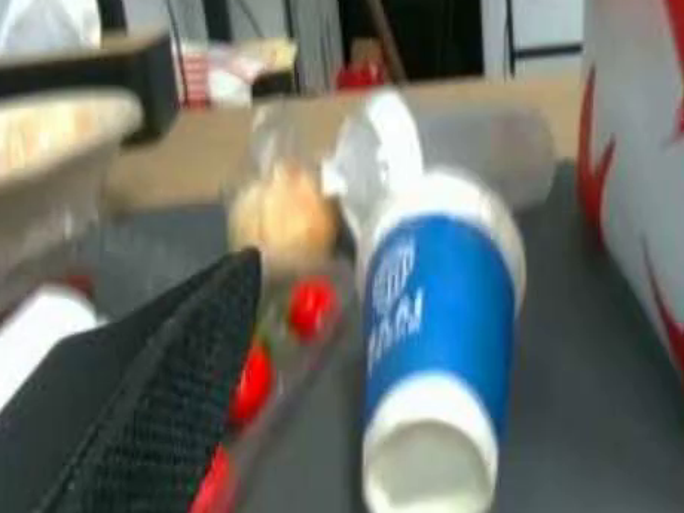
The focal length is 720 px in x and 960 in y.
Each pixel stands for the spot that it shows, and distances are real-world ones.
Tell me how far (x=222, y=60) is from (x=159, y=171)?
0.70 metres

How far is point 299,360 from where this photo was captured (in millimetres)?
430

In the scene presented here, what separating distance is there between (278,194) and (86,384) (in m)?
0.43

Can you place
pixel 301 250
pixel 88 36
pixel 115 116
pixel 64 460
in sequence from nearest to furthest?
pixel 64 460
pixel 301 250
pixel 115 116
pixel 88 36

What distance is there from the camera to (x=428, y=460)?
12.22 inches

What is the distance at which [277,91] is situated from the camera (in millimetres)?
1378

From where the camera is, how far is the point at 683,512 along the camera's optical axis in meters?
0.30

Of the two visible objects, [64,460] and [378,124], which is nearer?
[64,460]

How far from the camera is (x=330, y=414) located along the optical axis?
40.6 centimetres

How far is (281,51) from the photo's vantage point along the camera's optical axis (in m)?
1.45

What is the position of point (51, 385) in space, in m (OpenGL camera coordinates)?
(-0.035, -0.012, -0.098)

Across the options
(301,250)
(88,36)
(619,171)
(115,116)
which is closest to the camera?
(619,171)

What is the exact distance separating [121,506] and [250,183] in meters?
0.44

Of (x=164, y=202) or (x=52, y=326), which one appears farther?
(x=164, y=202)

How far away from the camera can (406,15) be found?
2754mm

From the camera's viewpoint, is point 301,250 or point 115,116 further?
point 115,116

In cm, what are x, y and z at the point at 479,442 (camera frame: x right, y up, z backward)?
(5.8, -5.8, -29.8)

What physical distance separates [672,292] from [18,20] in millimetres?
696

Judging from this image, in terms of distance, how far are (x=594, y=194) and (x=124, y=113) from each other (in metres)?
0.39

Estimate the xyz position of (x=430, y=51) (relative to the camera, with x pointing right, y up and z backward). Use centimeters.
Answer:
(34.8, 60.0, -279.3)

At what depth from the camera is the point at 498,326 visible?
338 mm

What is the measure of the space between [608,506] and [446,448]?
0.08m

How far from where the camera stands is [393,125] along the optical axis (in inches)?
19.20
